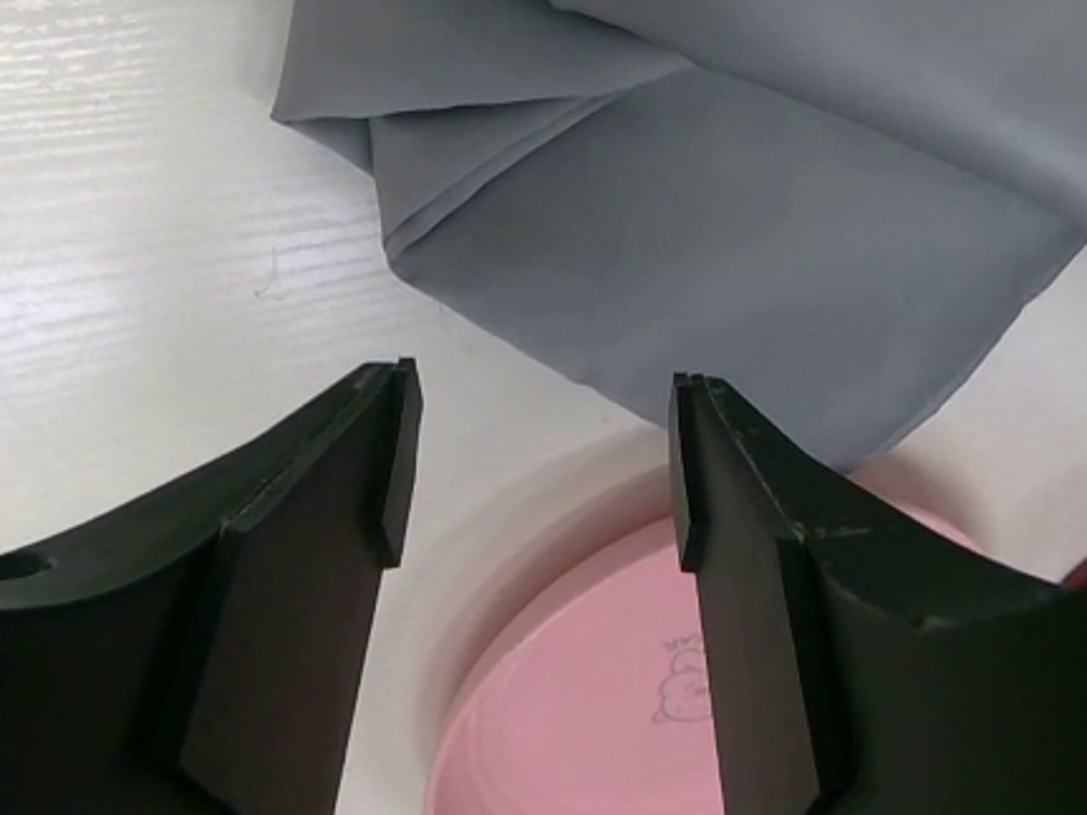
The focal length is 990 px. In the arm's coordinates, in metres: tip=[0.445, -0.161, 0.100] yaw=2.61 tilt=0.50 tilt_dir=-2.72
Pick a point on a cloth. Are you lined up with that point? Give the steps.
Cloth: pixel (747, 18)
Where the gripper would land: (449, 211)
Offset right in the image ~ 0.056 m
Offset up in the image ~ 0.040 m
Image right, in the arm's axes = (cos(yaw), sin(yaw)) = (cos(2.61), sin(2.61)) = (-0.862, 0.507)
Image up, in the arm's axes = (-sin(yaw), cos(yaw)) = (-0.507, -0.862)
Move = offset right * image right + offset up * image up = 0.056 * (-0.862, 0.507) + 0.040 * (-0.507, -0.862) = (-0.069, -0.006) m
Target = tip + move = (0.445, -0.161) + (-0.069, -0.006) = (0.376, -0.167) m
Length of the move = sqrt((-0.069)**2 + (-0.006)**2) = 0.069 m
Lined up (within 0.02 m)? 0.069 >= 0.02, so no
